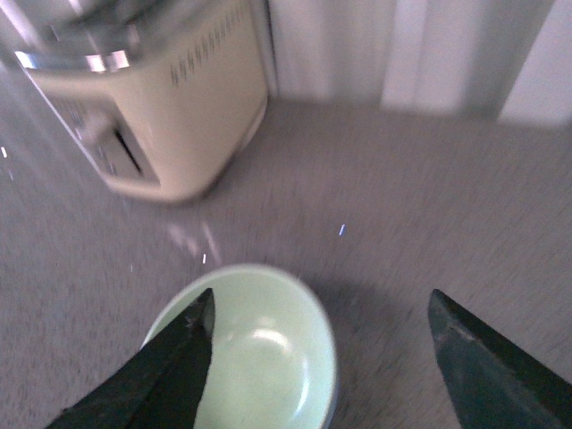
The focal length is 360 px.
How far is pixel (369, 109) beyond the green bowl at (267, 349) as seen from the camera? Reply in plain English. -> The extra depth of pixel (369, 109) over the green bowl at (267, 349) is 19.3 centimeters.
Where along the depth axis is pixel (136, 306), counting from the camera? Reply in plain English. -> The estimated depth of pixel (136, 306) from the camera is 32.8 centimeters.
Give the depth of pixel (321, 287) relative to the camera. Reply in plain English. -> The picture puts pixel (321, 287) at a depth of 31.4 centimeters.
Does pixel (293, 248) lie beyond 60 centimeters of the camera? True or false? -> False
Are the camera and pixel (206, 42) more than 20 centimeters apart? True or false? -> True
